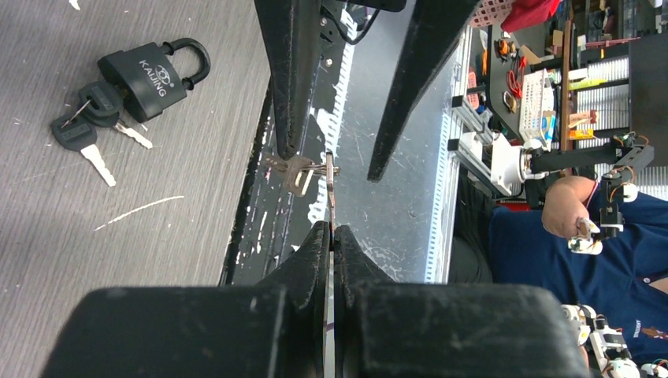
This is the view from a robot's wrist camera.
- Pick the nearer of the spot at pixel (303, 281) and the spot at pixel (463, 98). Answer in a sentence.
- The spot at pixel (303, 281) is closer.
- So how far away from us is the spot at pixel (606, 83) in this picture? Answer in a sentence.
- Its depth is about 3.136 meters.
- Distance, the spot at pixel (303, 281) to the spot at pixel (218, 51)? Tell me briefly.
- Looks like 0.350 meters.
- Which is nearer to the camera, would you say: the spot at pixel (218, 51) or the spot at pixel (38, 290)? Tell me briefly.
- Should be the spot at pixel (38, 290).
